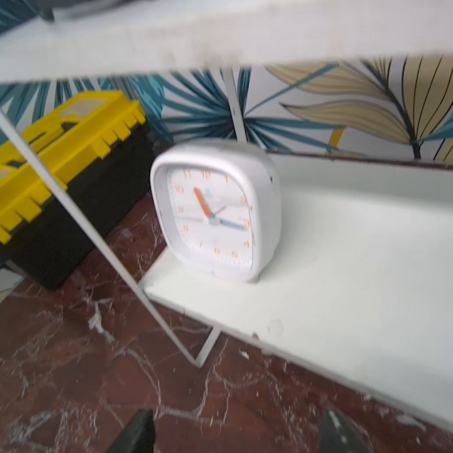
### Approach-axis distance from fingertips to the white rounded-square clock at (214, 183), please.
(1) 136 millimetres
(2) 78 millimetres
(1)

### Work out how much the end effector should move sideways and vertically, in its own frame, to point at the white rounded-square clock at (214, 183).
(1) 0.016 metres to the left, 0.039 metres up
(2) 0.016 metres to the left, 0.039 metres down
(1)

